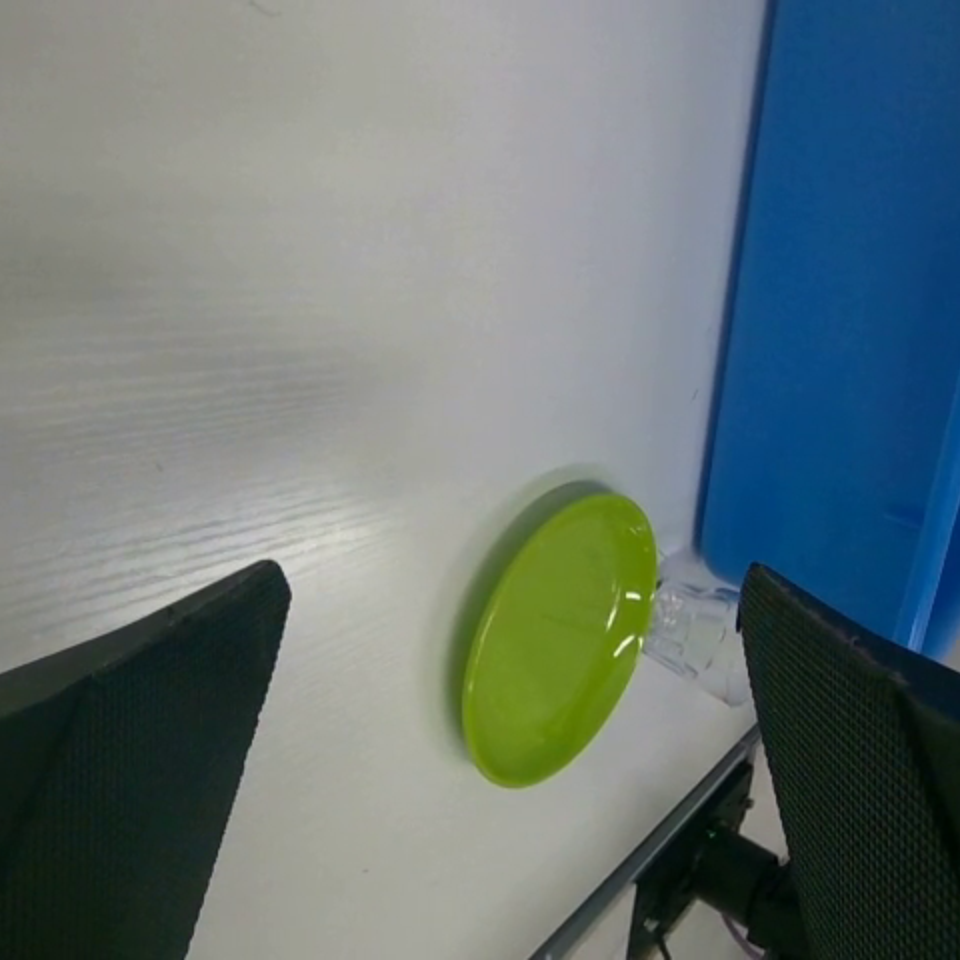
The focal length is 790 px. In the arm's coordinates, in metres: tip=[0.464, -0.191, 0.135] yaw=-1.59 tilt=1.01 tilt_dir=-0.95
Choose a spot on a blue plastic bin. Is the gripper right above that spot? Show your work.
Blue plastic bin: at (911, 281)
Where the gripper would land: (184, 454)
Error right in the picture ≈ 0.305 m
Error up in the picture ≈ 0.033 m
Picture right, in the arm's axes = (cos(yaw), sin(yaw)) = (cos(-1.59), sin(-1.59)) = (-0.019, -1.000)
Picture up, in the arm's axes = (-sin(yaw), cos(yaw)) = (1.000, -0.019)
Move = error right × picture right + error up × picture up = 0.305 × (-0.019, -1.000) + 0.033 × (1.000, -0.019) = (0.027, -0.306) m
Goal = tip + move = (0.464, -0.191) + (0.027, -0.306) = (0.491, -0.497) m
Length of the move = √(0.027² + (-0.306)²) = 0.307 m
Lined up (within 0.02 m)? 0.307 ≥ 0.02, so no
